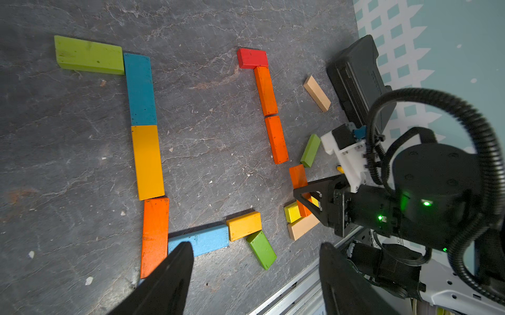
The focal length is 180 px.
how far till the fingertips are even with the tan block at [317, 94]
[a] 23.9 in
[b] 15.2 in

b

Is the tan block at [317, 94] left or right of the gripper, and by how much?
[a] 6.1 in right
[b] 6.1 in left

a

